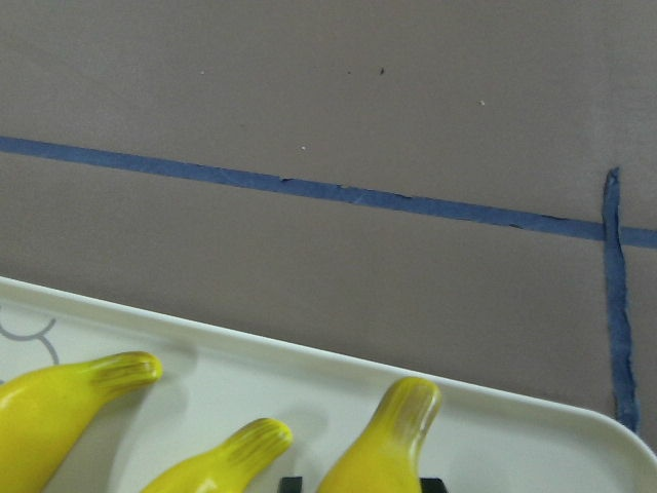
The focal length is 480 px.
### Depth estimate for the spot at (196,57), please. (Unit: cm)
29.0

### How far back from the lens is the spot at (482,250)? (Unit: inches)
9.1

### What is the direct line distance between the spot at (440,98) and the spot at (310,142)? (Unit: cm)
7.9

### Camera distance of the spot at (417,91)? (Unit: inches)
10.8

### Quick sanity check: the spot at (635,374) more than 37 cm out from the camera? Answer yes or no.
No.

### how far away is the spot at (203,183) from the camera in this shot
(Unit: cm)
25.2

